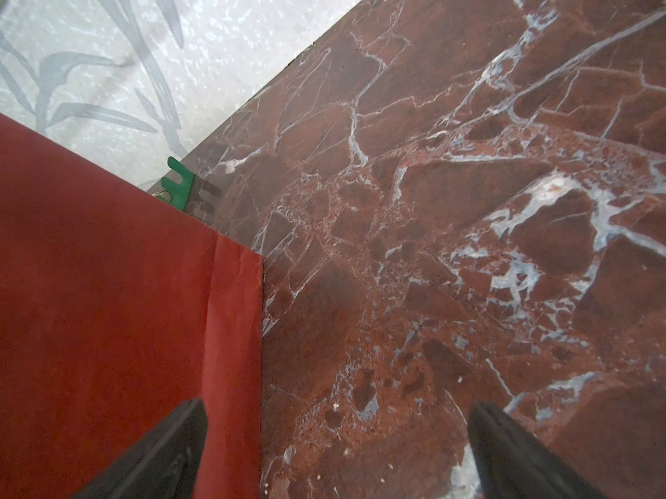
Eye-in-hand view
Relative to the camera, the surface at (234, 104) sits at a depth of 45.0cm.
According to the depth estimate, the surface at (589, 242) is 15.3cm from the camera.
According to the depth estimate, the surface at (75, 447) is 12.6cm from the camera.
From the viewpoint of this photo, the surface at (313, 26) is 39.4cm away.
